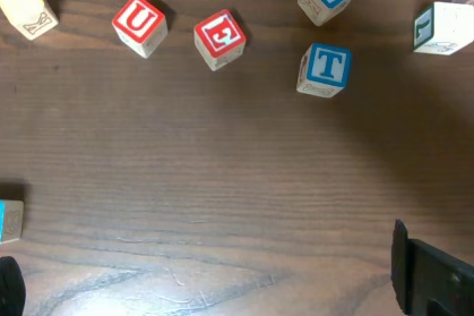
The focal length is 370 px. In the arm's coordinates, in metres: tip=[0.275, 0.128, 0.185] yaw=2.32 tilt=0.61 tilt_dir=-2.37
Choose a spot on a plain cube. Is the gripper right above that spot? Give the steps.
Plain cube: pixel (445, 22)
Where the gripper would land: (205, 239)
Gap right in the image ≈ 0.181 m
Gap up in the image ≈ 0.164 m
Image right, in the arm's axes = (cos(yaw), sin(yaw)) = (cos(2.32), sin(2.32)) = (-0.681, 0.732)
Image up, in the arm's axes = (-sin(yaw), cos(yaw)) = (-0.732, -0.681)
Move = gap right × image right + gap up × image up = 0.181 × (-0.681, 0.732) + 0.164 × (-0.732, -0.681) = (-0.243, 0.021) m
Goal = tip + move = (0.275, 0.128) + (-0.243, 0.021) = (0.032, 0.149) m
Distance to move = √((-0.243)² + 0.021²) = 0.244 m
Lined up (within 0.02 m)? 0.244 ≥ 0.02, so no
